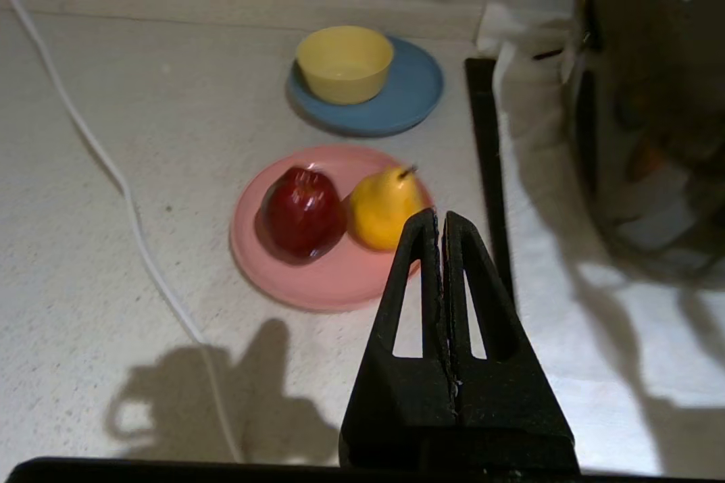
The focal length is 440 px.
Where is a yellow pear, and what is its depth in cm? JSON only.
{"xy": [386, 200], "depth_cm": 36.3}
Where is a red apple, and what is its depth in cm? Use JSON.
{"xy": [301, 208], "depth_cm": 33.7}
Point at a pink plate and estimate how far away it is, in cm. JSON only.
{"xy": [334, 284], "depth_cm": 38.3}
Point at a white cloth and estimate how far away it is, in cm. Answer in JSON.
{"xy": [683, 367], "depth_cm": 36.1}
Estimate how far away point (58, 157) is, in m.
0.443
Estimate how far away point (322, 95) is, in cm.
48.8
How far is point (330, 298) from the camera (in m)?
0.373
